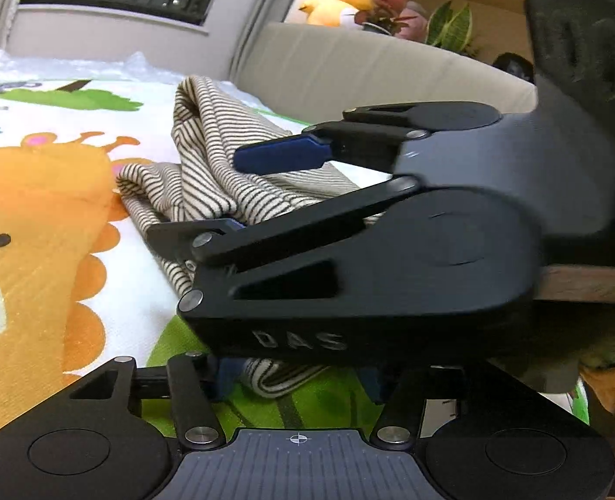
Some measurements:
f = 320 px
Input: Depth estimate for the point at [233, 112], please. No need to be exact.
Output: About 8 inches
Input: Please report the distance between the lens and the point at [519, 166]. No need to be exact.
Output: About 3 inches
Input: I'd like to know the distance between the point at [135, 43] and the point at [251, 474]. No need to be exact.
Output: About 84 inches
